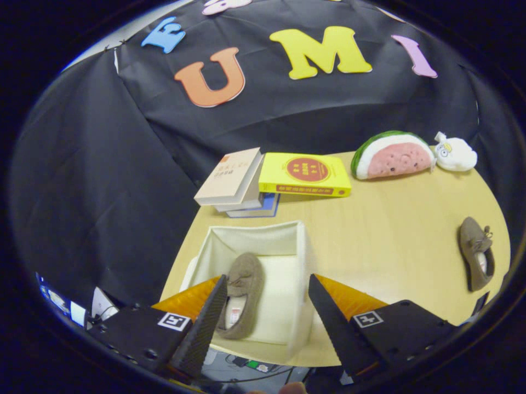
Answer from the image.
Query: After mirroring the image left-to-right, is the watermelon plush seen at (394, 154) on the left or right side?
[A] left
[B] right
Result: [A] left
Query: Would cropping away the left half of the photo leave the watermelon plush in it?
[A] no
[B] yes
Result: [B] yes
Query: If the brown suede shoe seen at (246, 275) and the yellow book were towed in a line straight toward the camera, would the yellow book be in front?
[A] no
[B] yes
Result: [A] no
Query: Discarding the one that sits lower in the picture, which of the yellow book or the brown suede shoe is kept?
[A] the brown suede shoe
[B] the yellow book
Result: [B] the yellow book
